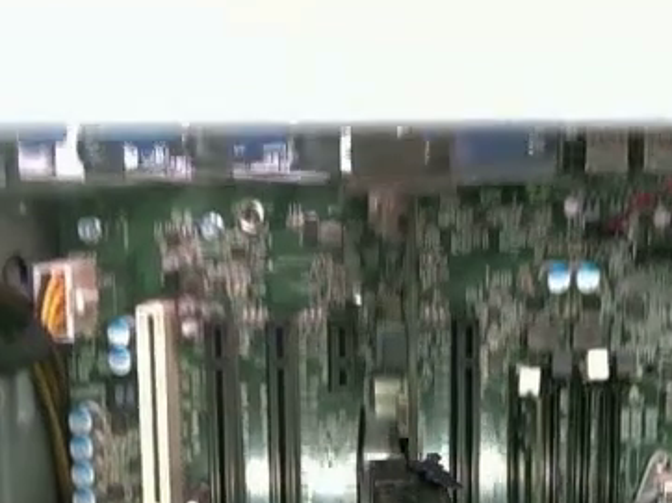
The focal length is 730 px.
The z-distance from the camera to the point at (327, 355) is 249 mm.
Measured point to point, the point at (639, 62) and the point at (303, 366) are 178 mm apart.
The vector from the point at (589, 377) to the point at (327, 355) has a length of 86 mm.
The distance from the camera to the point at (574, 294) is 241 mm.
